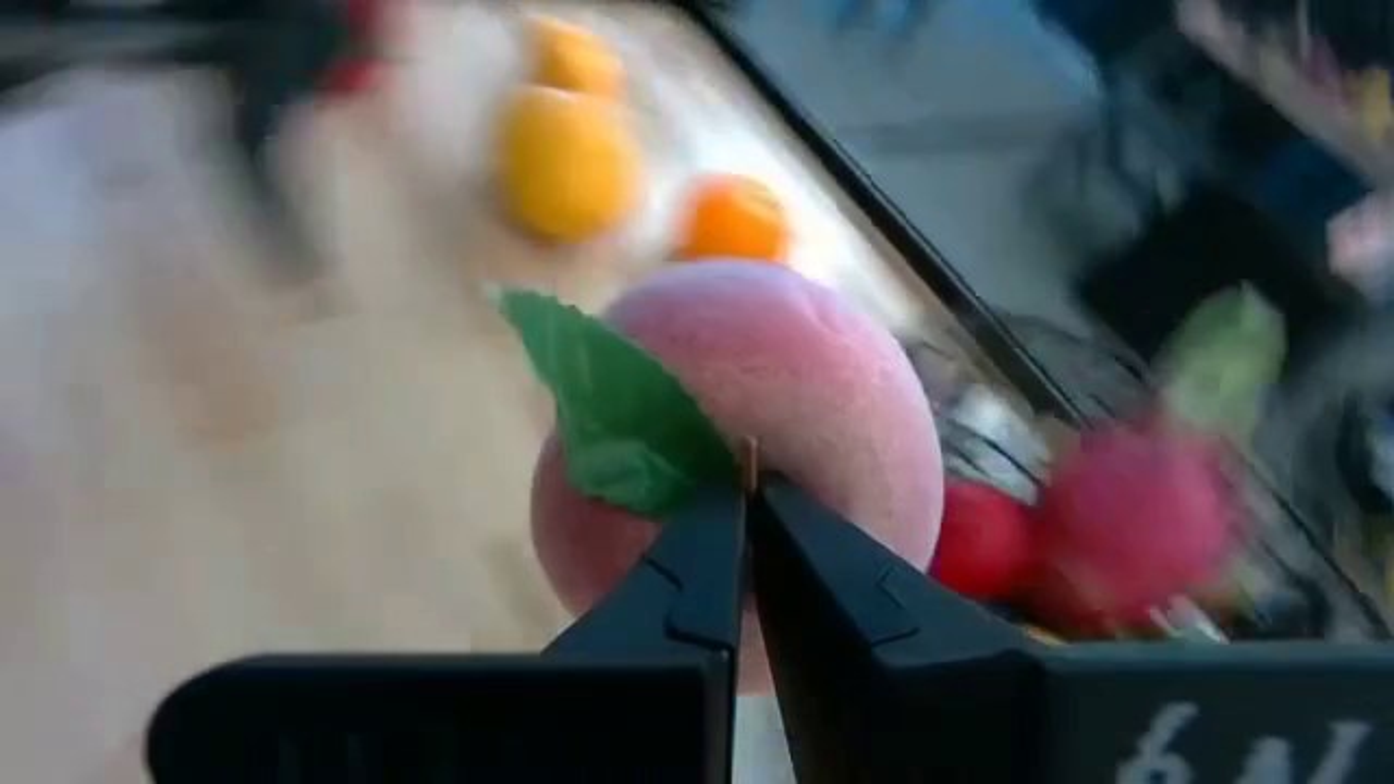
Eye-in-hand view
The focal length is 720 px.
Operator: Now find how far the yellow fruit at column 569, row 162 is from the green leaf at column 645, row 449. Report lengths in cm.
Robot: approx 31 centimetres
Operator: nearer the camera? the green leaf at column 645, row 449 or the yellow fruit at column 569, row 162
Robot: The green leaf is closer.
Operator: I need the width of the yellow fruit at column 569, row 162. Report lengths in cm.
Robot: Probably around 8 centimetres.
